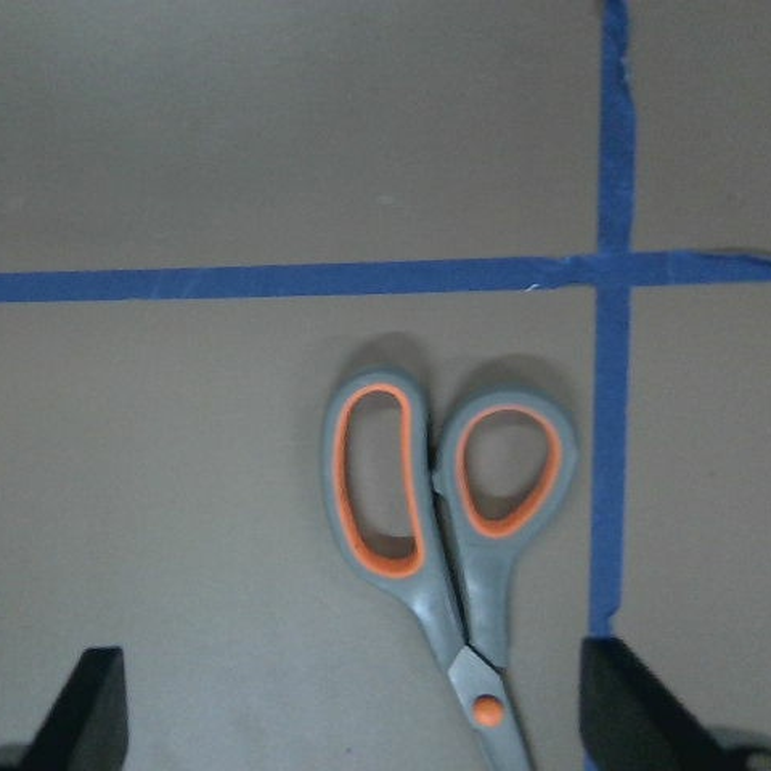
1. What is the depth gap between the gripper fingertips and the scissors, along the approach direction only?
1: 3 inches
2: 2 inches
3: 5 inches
1
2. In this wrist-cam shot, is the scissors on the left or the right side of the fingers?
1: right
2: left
1
